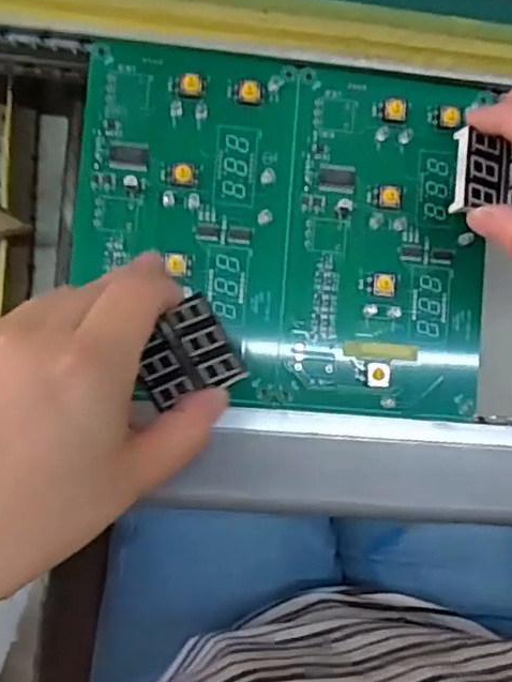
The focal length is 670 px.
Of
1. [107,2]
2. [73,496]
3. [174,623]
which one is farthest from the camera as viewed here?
[174,623]

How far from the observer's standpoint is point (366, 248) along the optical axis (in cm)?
33.2

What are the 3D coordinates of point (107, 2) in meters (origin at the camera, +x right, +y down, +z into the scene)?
(-0.070, -0.159, 0.317)

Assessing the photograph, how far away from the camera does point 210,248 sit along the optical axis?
0.323 metres

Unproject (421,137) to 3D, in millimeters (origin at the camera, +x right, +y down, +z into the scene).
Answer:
(83, -102, 338)

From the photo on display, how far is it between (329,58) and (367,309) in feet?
0.412

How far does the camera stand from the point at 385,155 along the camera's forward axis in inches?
13.21

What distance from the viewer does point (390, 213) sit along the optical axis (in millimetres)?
333

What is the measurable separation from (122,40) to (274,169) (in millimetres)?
96

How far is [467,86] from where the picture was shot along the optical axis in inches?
13.52

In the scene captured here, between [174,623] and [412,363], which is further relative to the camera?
[174,623]

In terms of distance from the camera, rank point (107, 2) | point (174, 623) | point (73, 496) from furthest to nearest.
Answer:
1. point (174, 623)
2. point (107, 2)
3. point (73, 496)

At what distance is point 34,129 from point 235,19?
15.9 cm

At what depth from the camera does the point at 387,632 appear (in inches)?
13.39

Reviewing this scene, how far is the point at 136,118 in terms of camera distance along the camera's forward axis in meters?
0.324

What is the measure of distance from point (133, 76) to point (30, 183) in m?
0.121

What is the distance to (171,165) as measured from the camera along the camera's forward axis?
0.324 meters

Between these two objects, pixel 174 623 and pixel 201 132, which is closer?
pixel 201 132

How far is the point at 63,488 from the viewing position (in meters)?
0.205

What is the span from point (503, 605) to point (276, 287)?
286mm

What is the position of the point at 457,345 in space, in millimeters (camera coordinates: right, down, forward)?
(101, 2, 334)

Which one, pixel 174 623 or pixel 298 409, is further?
pixel 174 623

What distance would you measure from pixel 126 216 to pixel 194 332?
8.8cm
